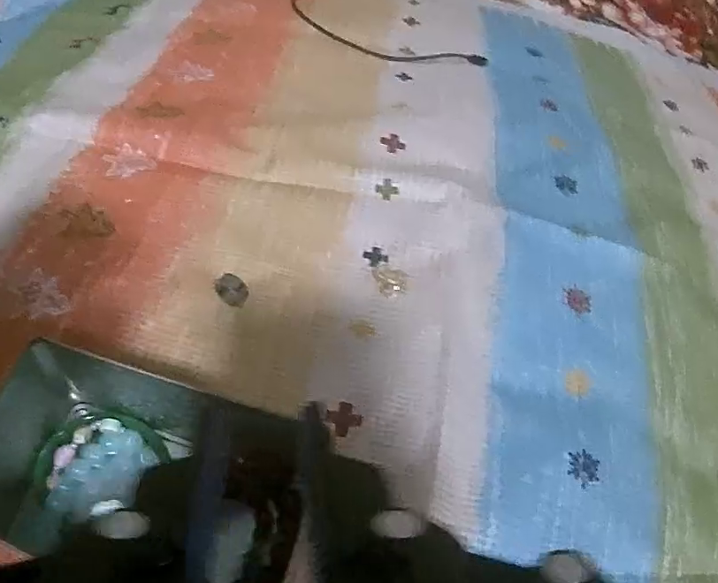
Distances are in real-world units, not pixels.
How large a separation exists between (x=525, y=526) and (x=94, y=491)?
0.213 meters

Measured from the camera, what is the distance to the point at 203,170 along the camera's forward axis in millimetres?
371

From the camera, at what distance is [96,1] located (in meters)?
0.523

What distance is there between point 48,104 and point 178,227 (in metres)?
0.197

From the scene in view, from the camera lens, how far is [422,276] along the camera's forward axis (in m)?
0.336

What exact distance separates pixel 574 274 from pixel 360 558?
1.045ft

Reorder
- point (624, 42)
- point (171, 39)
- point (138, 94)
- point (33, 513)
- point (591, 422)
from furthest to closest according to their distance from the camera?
point (624, 42), point (171, 39), point (138, 94), point (591, 422), point (33, 513)

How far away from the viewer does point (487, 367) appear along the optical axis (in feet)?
0.993

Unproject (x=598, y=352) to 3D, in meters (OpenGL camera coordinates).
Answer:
(0.153, -0.037, -0.321)

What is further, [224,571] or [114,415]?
[114,415]

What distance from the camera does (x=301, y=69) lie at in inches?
18.20

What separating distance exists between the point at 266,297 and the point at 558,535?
0.211 metres

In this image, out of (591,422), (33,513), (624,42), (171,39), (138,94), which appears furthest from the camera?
(624,42)

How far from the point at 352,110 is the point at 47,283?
273mm

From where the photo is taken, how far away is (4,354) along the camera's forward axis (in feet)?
0.835

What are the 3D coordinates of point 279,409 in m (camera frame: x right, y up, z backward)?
(-0.040, -0.061, -0.274)

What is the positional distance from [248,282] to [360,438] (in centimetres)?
11.6

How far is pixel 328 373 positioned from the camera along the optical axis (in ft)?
0.954

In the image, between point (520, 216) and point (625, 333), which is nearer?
point (625, 333)

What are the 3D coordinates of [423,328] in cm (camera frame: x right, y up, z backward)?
(3.7, -2.1, -31.4)

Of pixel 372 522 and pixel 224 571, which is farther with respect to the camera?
pixel 224 571

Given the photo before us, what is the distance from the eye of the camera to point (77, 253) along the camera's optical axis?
30.7 centimetres

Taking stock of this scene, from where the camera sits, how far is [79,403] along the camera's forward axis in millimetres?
247
